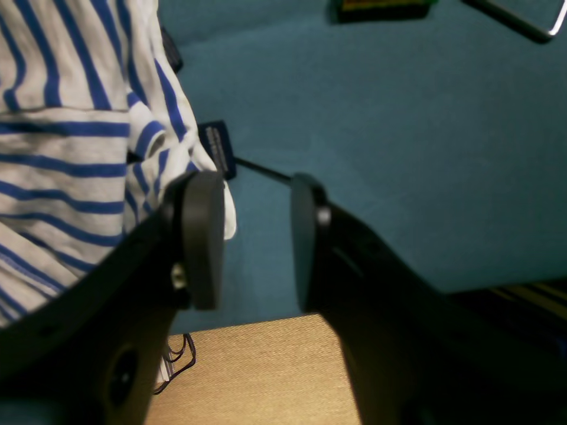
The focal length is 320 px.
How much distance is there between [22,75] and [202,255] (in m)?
0.138

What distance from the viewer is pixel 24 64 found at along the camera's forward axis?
0.464 ft

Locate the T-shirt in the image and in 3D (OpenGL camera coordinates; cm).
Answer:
(6, 160), at (-13.9, 2.6, -14.9)

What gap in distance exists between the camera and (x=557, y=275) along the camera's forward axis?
21.0 cm

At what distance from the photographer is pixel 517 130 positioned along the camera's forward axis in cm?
19.5

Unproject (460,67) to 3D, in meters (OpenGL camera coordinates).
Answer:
(0.096, 0.080, -0.187)

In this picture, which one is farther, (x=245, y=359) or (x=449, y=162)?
(x=245, y=359)

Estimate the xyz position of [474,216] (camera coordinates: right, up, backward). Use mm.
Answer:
(111, -2, -200)

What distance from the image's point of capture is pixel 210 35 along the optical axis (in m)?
0.172

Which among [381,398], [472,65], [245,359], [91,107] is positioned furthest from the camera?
[245,359]

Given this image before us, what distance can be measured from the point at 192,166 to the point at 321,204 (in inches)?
3.52

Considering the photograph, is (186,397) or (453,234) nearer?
(453,234)

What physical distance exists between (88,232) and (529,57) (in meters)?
0.256

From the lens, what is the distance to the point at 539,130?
7.71 inches

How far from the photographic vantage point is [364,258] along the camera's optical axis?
0.076 meters

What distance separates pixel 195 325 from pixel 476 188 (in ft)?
0.606

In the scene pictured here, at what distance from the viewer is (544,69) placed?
0.191m

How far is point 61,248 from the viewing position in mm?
164
